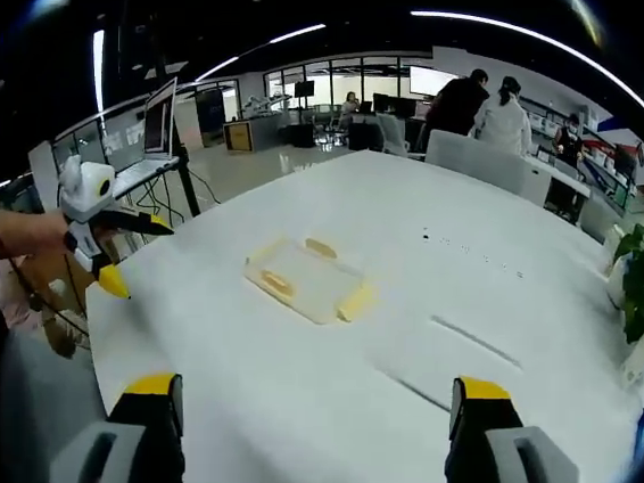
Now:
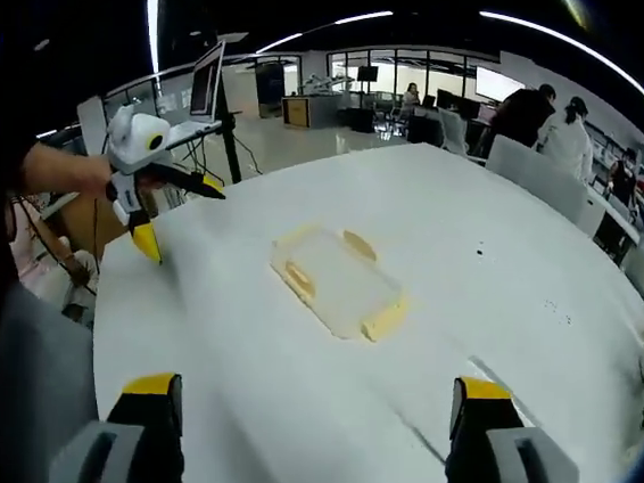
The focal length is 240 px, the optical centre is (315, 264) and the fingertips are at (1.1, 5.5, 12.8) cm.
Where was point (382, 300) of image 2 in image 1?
[349, 287]
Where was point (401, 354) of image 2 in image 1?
[374, 326]
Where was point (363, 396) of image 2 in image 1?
[350, 364]
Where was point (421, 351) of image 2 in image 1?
[391, 320]
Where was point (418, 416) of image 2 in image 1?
[399, 368]
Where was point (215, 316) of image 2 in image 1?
[205, 331]
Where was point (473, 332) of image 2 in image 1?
[433, 298]
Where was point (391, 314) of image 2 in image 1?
[359, 297]
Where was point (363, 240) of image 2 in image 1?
[323, 244]
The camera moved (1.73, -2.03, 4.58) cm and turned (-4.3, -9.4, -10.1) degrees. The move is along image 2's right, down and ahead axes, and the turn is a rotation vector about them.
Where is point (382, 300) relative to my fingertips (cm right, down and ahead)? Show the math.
Match in image 1: (349, 287)
Lens distortion: small
Without the rotation = (349, 287) rotated by (4.3, 9.4, 10.1) degrees = (387, 279)
Disparity in y = 279 − 300 = -21 px
Pixels from centre = 279 − 264 = 15 px
Depth = (focal length × move down − pixels from centre × move ahead) ÷ disparity = (240 × (-2.03) − 15 × 4.58) ÷ (-21) = (-487.2 − 68.7) ÷ (-21) = -555.9 ÷ (-21) = 26.5 cm
Right of the camera ≈ 7.7 cm
Down from the camera ≈ 4.0 cm
Offset = (right, down, depth) − fingertips = (7.7, 4.0, 26.5) − (1.1, 5.5, 12.8) = (6.6, -1.5, 13.7) cm
Is that point where the fingertips would close? no
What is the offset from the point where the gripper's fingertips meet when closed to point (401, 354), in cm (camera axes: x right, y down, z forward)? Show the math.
Match in image 1: (374, 326)
Lens distortion: too large to triangulate
Depth ≈ 22.2 cm
Right of the camera ≈ 8.8 cm
Down from the camera ≈ 9.2 cm
Offset = (right, down, depth) − fingertips = (8.8, 9.2, 22.2) − (1.1, 5.5, 12.8) = (7.7, 3.7, 9.4) cm
Is that point where the fingertips would close? no
